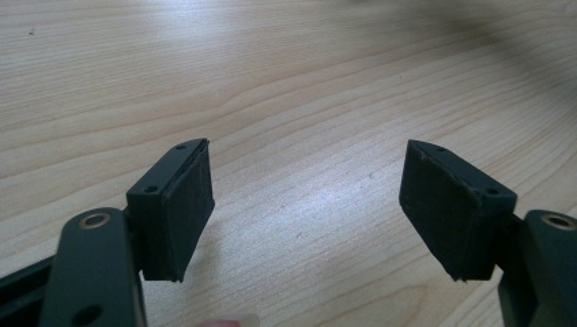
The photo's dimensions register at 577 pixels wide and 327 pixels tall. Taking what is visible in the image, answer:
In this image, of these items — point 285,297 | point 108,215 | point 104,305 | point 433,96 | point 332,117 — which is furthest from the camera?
point 433,96

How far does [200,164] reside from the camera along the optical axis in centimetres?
9.1

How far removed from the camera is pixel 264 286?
0.115 m

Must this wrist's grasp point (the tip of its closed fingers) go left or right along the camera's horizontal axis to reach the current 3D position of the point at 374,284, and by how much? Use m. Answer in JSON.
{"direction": "right", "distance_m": 0.026}

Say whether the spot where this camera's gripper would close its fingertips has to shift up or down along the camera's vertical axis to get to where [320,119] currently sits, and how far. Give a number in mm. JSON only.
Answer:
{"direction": "up", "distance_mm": 27}

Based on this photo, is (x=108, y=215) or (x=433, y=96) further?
(x=433, y=96)

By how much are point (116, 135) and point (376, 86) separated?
15.0cm

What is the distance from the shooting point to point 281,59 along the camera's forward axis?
7.33 inches

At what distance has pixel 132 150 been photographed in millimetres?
137

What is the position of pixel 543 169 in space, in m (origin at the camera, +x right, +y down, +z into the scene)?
(0.150, 0.003, 0.172)

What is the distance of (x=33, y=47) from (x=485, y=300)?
0.257 metres

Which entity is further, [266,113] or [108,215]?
[266,113]

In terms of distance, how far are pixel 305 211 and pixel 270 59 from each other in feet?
0.336

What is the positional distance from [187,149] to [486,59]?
0.239 meters

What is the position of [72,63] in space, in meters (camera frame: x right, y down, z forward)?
(-0.117, -0.054, 0.158)

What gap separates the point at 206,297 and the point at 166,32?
6.21 inches

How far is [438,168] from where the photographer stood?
8.4 cm

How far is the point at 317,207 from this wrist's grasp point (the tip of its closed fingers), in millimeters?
31

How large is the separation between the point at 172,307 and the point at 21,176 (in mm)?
85

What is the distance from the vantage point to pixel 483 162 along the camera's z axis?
167mm

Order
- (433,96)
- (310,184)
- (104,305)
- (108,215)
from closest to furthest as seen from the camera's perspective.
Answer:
1. (104,305)
2. (108,215)
3. (310,184)
4. (433,96)

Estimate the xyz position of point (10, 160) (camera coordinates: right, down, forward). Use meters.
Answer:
(-0.119, -0.002, 0.125)

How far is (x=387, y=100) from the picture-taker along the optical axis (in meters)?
0.182

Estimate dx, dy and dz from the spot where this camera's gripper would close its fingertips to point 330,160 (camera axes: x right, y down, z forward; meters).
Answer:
(0.011, -0.004, 0.040)

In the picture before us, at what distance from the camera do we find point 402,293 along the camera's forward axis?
12.2cm

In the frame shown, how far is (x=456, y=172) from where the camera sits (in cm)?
7.9
